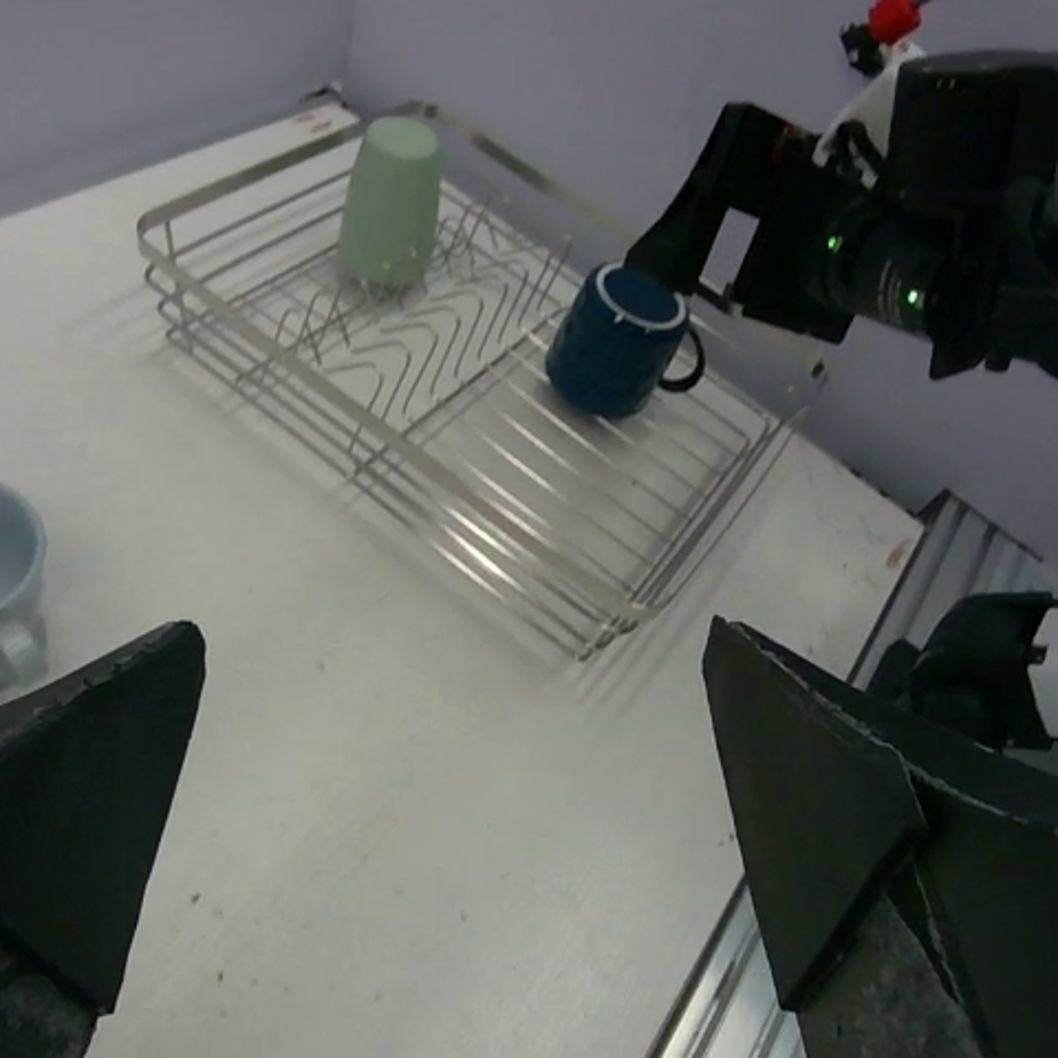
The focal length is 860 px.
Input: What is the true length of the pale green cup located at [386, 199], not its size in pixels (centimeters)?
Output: 13.0 cm
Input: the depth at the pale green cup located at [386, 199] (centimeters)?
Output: 62.7 cm
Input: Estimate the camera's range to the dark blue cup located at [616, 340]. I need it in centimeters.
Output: 61.5 cm
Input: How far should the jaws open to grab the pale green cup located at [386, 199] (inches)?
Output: 2.7 in
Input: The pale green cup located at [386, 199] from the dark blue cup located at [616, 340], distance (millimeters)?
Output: 197 mm
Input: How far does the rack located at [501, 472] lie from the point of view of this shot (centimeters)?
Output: 63.8 cm
